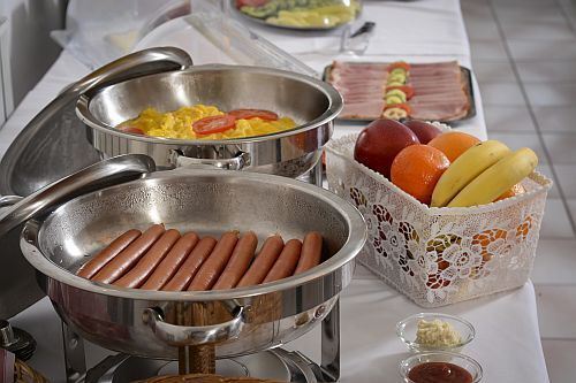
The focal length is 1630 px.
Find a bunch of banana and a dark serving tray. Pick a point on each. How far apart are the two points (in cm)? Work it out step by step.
Bunch of banana: pixel (483, 175), depth ~ 199.5 cm
Dark serving tray: pixel (467, 90), depth ~ 287.7 cm
Difference in the image plane ~ 17.7 cm
Depth difference = 287.7 - 199.5 = 88.2 cm
Total distance = sqrt(difference in the image plane**2 + depth difference**2) = sqrt(17.7**2 + 88.2**2) = 90.0 cm
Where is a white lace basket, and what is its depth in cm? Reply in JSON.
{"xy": [439, 234], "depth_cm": 196.7}
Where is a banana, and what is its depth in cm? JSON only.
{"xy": [497, 178], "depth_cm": 198.7}
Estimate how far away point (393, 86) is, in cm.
288.9
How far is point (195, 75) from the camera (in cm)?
235.8
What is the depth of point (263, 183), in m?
1.905
